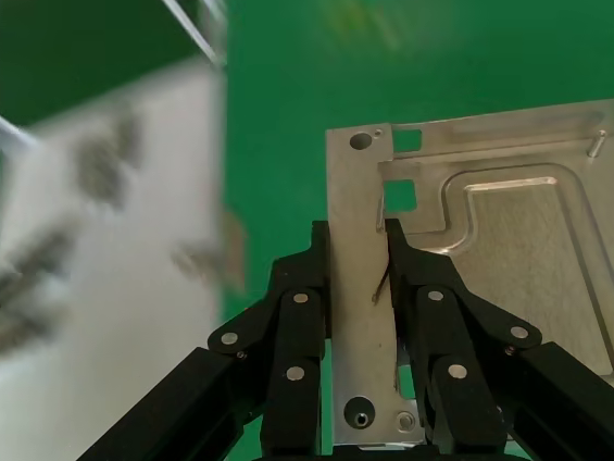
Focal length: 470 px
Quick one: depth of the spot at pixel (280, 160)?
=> ~0.481 m
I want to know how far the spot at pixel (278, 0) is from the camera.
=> ~0.594 m
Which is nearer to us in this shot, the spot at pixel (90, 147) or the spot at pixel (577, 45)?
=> the spot at pixel (577, 45)
